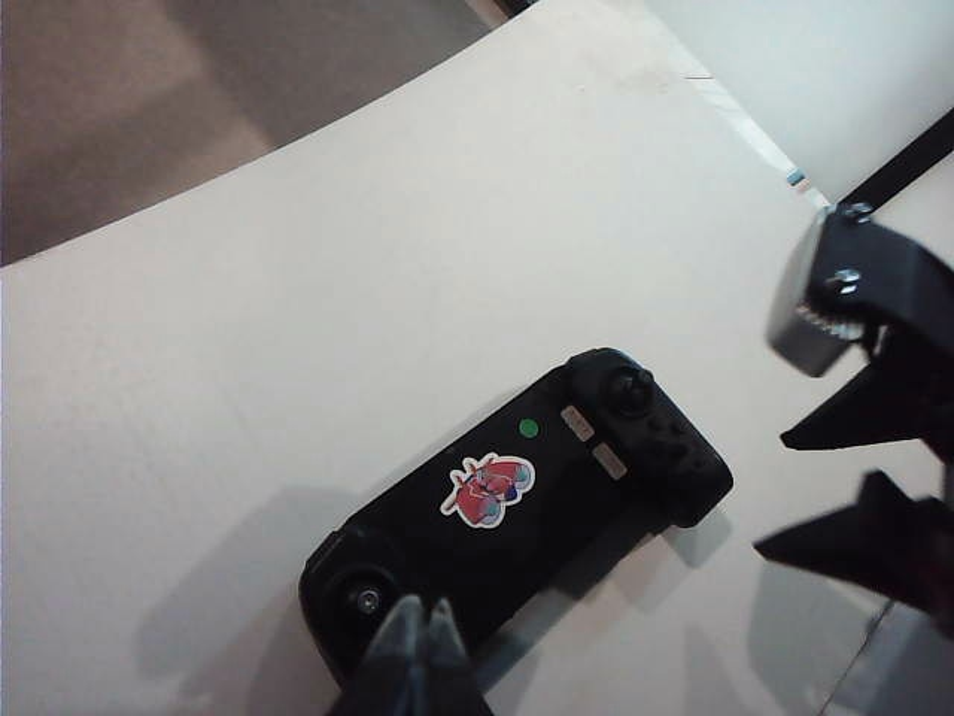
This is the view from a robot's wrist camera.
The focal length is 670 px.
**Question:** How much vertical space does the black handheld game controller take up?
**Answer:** It stands 1.9 inches high.

